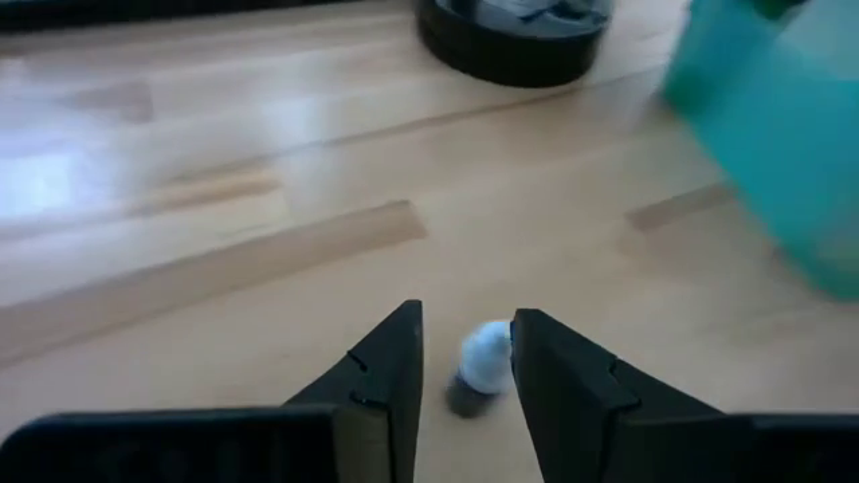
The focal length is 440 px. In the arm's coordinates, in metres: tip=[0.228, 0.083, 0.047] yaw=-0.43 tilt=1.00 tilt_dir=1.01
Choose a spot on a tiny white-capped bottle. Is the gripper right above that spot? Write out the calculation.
Tiny white-capped bottle: at (479, 370)
Spot straight below the gripper: (433, 389)
Gap right in the picture: about 0.011 m
Gap up in the picture: about 0.001 m
Picture right, in the arm's axes = (cos(yaw), sin(yaw)) = (cos(-0.43), sin(-0.43)) = (0.909, -0.417)
Picture up, in the arm's axes = (-sin(yaw), cos(yaw)) = (0.417, 0.909)
Move = gap right * picture right + gap up * picture up = 0.011 * (0.909, -0.417) + 0.001 * (0.417, 0.909) = (0.010, -0.004) m
New position = tip + move = (0.228, 0.083) + (0.010, -0.004) = (0.238, 0.079) m
Length of the move = sqrt(0.010^2 + (-0.004)^2) = 0.011 m
Lined up (within 0.02 m)? 0.011 < 0.02, so yes
